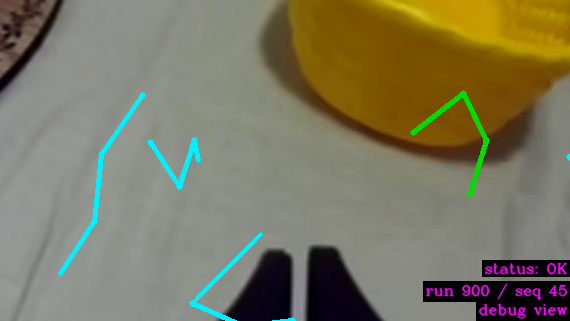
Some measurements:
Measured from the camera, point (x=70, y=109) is 33 cm away.
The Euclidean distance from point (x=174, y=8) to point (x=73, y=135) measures 12 cm.
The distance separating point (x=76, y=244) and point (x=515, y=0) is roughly 34 cm.
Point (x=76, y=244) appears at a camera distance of 29 cm.
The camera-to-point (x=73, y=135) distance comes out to 32 cm.
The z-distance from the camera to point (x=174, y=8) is 39 cm.
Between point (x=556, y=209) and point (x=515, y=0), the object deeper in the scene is point (x=515, y=0).
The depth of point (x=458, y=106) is 31 cm.
